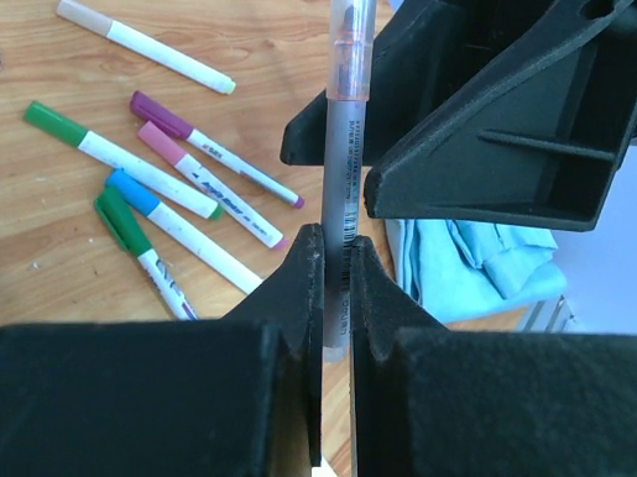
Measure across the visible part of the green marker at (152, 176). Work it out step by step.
Physical size ≈ 12.2 cm
Opposite edges: (27, 108), (221, 214)
Size in pixels = √((221 - 27)² + (214 - 108)²) = 221 px
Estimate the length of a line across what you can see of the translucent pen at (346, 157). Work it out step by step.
Physical size ≈ 1.0 cm
Opposite edges: (324, 156), (361, 158)
Size in pixels = √((361 - 324)² + (158 - 156)²) = 37 px
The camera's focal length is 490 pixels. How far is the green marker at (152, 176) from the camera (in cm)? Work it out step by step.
Depth = focal length · physical size / size in pixels = 490 · 12.2 / 221 = 27.0 cm
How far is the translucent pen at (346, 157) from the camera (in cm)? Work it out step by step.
Depth = focal length · physical size / size in pixels = 490 · 1.0 / 37 = 13.2 cm
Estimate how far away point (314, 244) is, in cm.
12.9
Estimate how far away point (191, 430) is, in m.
0.030
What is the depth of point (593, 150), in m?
0.141
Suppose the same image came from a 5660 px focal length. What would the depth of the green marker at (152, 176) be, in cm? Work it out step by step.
Depth = focal length · physical size / size in pixels = 5660 · 12.2 / 221 = 312.5 cm
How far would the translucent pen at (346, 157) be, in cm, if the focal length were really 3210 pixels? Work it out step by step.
Depth = focal length · physical size / size in pixels = 3210 · 1.0 / 37 = 86.8 cm
